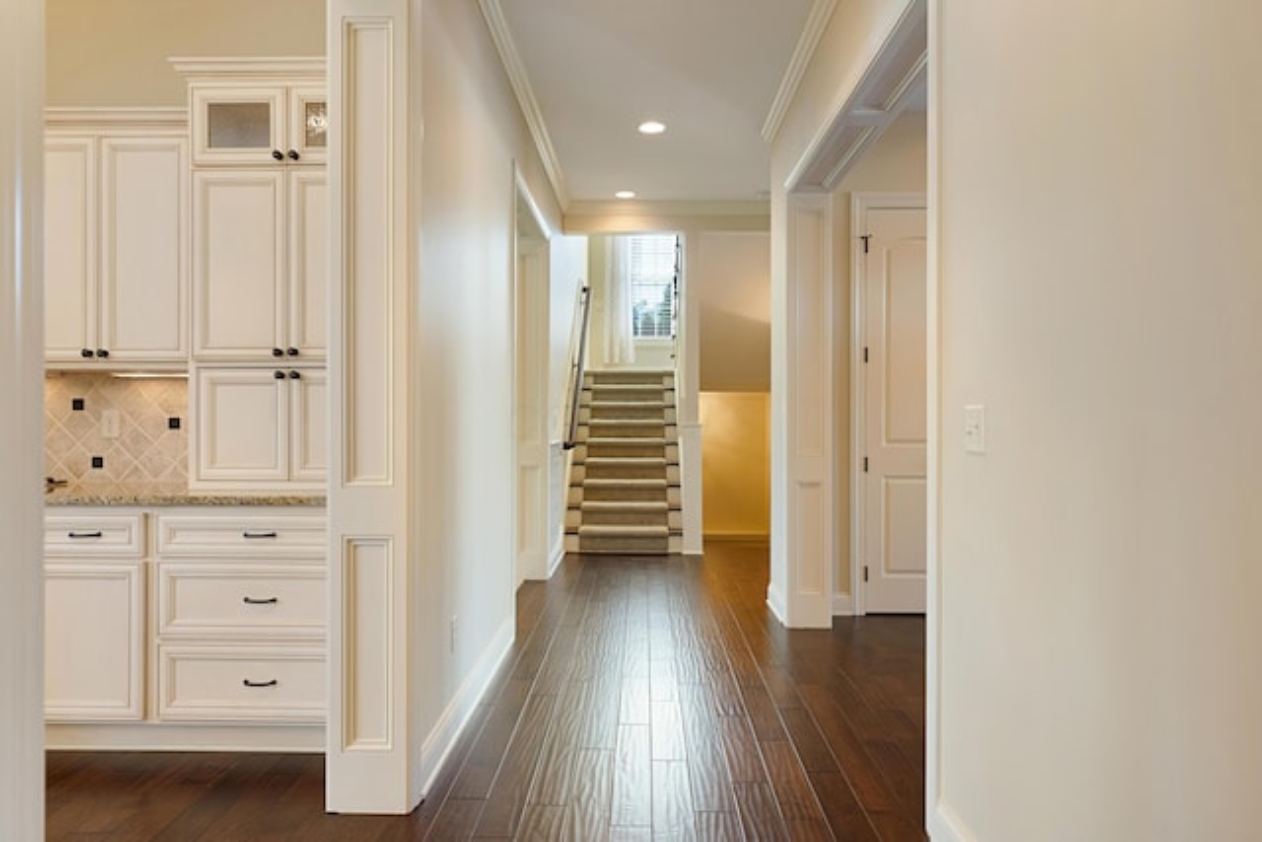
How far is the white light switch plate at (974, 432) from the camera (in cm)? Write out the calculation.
Edge pixels: (975, 404), (974, 454)
Real size: about 11.8 cm
Size in pixels = sqrt((975 - 974)^2 + (454 - 404)^2) = 50 px
Focal length: about 760 px
Depth = focal length * real size / size in pixels = 760 * 11.8 / 50 = 179.4 cm
